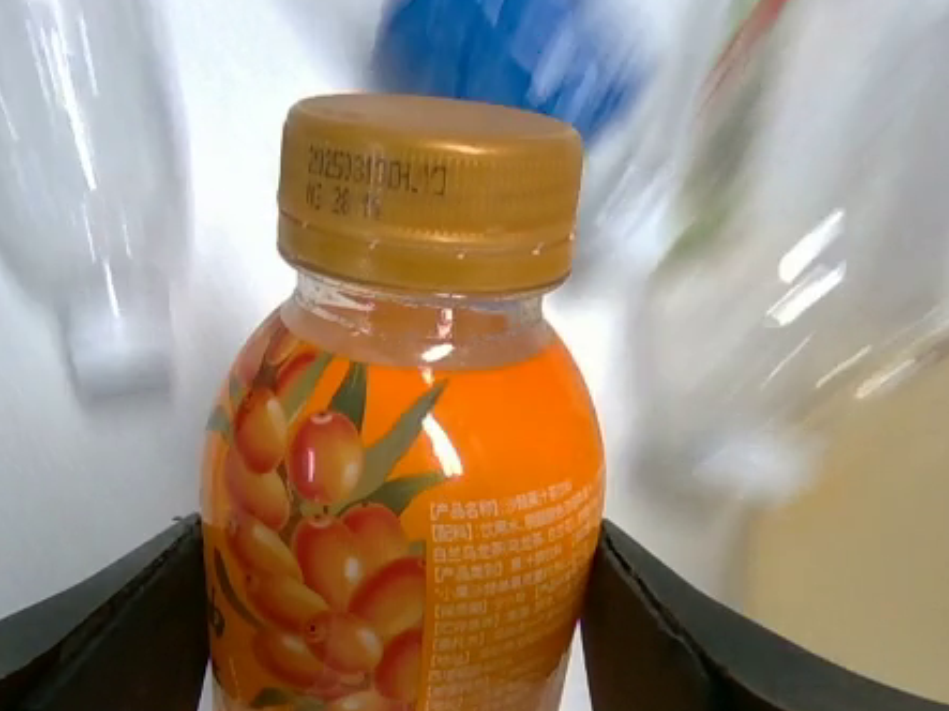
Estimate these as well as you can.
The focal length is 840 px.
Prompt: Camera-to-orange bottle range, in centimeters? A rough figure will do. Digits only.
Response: 10

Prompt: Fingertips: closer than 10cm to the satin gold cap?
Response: yes

